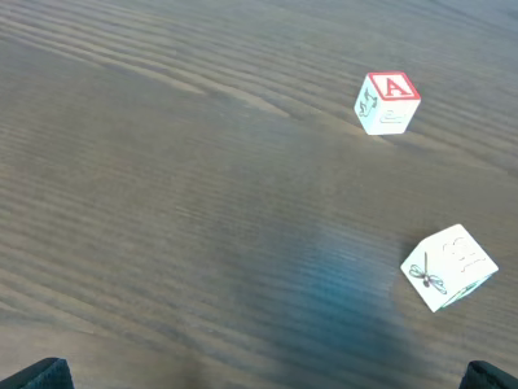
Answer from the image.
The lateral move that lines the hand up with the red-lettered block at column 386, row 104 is eighty-two millimetres to the right.
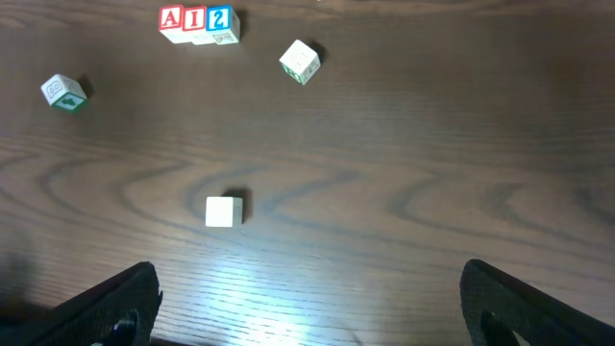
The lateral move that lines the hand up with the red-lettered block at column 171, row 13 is one hundred fifty-seven millimetres to the left.
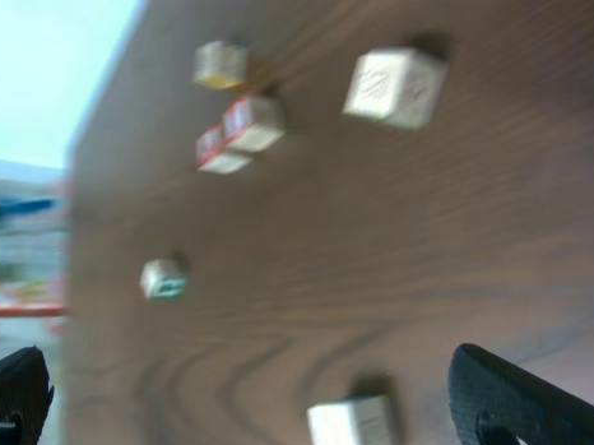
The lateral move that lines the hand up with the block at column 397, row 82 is seventy-two millimetres to the right.
